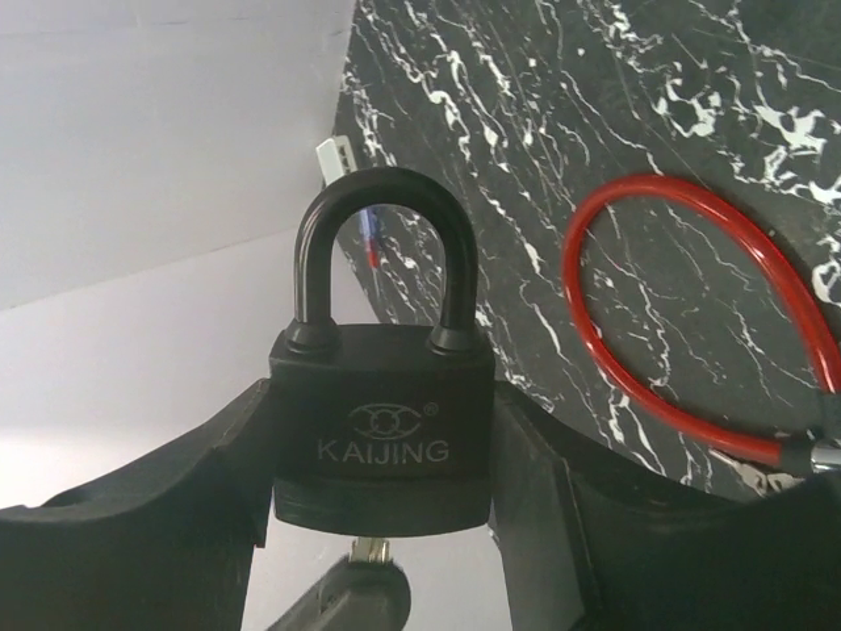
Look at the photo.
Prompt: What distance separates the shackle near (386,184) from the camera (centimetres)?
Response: ~12.0 cm

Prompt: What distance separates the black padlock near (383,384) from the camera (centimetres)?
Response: ~13.2 cm

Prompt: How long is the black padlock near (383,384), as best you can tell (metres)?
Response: ~0.089 m

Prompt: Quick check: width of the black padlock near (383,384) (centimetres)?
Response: ~5.2 cm

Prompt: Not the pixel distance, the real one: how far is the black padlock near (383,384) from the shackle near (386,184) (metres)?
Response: ~0.045 m

